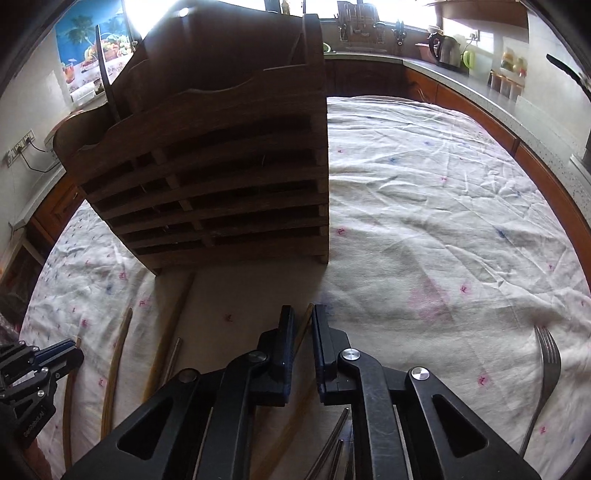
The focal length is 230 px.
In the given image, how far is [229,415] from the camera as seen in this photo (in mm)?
50

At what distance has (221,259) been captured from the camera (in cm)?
14.7

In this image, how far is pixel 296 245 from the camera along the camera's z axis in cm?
13.7

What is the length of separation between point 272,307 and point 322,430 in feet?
0.255

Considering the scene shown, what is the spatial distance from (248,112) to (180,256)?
0.110 metres

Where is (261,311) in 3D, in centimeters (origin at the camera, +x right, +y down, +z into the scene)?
(-2.3, 3.5, 13.3)

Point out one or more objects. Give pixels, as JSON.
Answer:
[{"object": "wooden chopstick", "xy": [306, 321]}, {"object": "fork", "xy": [549, 366]}]

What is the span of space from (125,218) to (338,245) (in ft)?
0.474

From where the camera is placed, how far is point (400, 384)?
66mm

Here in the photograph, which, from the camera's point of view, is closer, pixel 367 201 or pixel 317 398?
pixel 317 398

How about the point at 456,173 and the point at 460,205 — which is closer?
the point at 460,205

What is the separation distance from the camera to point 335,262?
0.488ft

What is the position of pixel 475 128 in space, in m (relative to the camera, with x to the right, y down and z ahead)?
(0.324, -0.232, 0.278)

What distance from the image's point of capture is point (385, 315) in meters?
0.123

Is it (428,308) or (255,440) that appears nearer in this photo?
(255,440)

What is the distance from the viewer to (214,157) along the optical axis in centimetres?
8.6

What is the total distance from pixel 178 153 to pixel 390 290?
0.137 metres

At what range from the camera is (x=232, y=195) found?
4.19 inches
